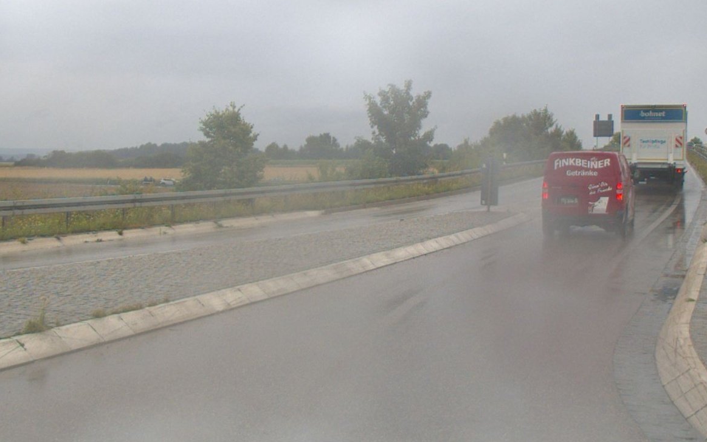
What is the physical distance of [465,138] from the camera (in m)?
76.9

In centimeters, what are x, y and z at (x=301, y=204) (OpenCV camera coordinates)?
(-170, -51, 3175)

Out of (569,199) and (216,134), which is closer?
(569,199)

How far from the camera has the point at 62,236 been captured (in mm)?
21007

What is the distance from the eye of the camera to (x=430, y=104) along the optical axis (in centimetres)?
5075

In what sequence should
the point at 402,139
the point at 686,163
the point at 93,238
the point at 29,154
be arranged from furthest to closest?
the point at 402,139
the point at 686,163
the point at 93,238
the point at 29,154

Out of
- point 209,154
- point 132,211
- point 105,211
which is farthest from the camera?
point 209,154

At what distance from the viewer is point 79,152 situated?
31.2 feet

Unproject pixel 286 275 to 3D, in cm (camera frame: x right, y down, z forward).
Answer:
(-91, 70, 1331)

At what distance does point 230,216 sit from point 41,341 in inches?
781

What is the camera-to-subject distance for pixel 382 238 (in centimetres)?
1927

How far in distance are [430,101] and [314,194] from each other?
19.1 metres

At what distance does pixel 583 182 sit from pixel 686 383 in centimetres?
1473

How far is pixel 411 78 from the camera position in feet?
165

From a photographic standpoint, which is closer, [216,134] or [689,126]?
[216,134]

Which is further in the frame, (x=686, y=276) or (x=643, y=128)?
(x=643, y=128)

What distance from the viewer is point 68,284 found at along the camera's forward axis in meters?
11.7

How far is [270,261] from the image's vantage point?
14.6 metres

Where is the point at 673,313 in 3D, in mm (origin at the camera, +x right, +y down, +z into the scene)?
(3720, 1018, 11705)

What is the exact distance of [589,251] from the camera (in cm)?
2196

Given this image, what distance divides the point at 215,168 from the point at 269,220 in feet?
36.8

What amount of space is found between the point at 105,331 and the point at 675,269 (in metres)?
10.8

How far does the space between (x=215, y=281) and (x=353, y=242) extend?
6.24 metres
